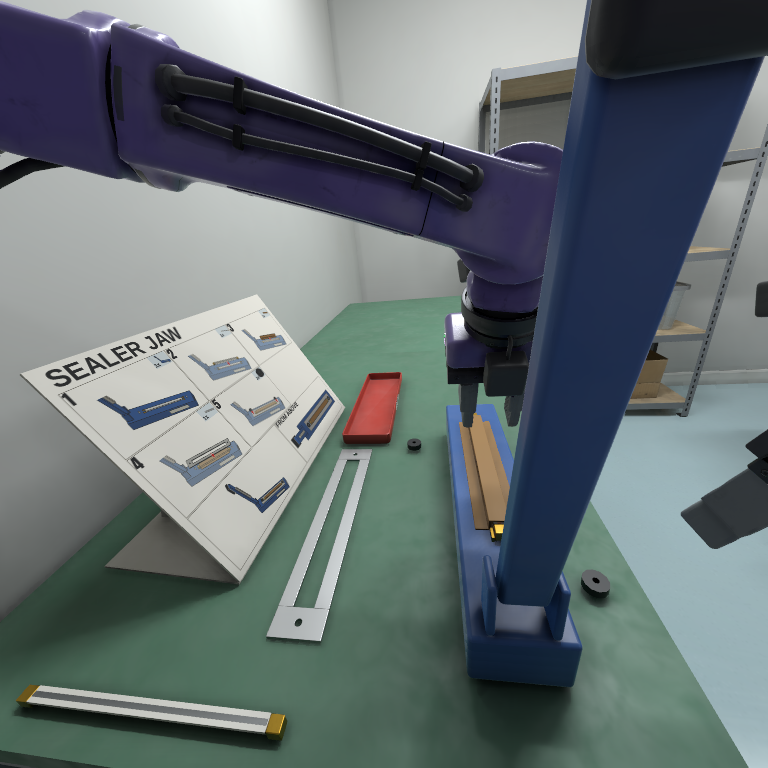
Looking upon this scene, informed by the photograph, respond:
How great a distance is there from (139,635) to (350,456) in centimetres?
33.6

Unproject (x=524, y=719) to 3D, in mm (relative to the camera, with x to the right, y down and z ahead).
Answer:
(108, 258, 260)

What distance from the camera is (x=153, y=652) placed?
0.329m

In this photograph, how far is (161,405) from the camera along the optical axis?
1.336 ft

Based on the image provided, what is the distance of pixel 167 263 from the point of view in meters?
0.647

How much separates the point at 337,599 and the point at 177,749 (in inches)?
6.21

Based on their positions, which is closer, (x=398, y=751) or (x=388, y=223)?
(x=388, y=223)

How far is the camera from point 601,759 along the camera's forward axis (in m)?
0.237

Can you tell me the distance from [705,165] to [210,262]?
867mm

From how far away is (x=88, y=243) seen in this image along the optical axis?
49.9 cm

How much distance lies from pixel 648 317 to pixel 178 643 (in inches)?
18.18

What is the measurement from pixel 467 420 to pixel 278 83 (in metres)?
1.419

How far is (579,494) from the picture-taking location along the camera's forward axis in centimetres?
17.1

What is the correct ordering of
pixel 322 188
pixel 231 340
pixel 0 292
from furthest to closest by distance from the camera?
pixel 231 340, pixel 0 292, pixel 322 188

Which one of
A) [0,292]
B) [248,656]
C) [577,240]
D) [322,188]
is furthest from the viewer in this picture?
[0,292]

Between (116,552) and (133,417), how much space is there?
0.214 m

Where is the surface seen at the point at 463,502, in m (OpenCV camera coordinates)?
(0.092, 0.137, 0.390)

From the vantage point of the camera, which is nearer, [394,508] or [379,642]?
[379,642]

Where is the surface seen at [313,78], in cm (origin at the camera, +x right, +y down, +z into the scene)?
(-32.2, -139.6, 153.9)

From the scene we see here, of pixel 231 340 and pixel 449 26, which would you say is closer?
pixel 231 340

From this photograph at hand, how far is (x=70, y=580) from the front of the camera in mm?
414

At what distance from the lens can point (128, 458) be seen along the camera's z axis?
0.351m

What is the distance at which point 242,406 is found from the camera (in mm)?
512
